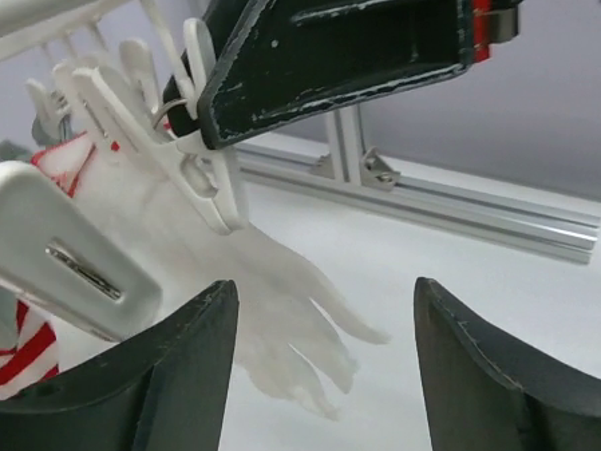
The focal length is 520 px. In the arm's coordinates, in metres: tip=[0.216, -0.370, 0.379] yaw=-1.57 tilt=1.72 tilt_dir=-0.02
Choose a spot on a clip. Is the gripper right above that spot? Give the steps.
Clip: at (200, 159)
Where the gripper would land: below the image
Offset right in the image ≈ -0.034 m
Offset up in the image ≈ 0.032 m
Image right, in the arm's axes = (cos(yaw), sin(yaw)) = (cos(-1.57), sin(-1.57)) = (0.001, -1.000)
Image up, in the arm's axes = (-sin(yaw), cos(yaw)) = (1.000, 0.001)
Move = offset right · image right + offset up · image up = -0.034 · (0.001, -1.000) + 0.032 · (1.000, 0.001) = (0.032, 0.034) m
Goal = tip + move = (0.216, -0.370) + (0.032, 0.034) = (0.248, -0.336) m
Distance to move = √(0.032² + 0.034²) = 0.047 m
Lined up (within 0.02 m)? 0.047 ≥ 0.02, so no
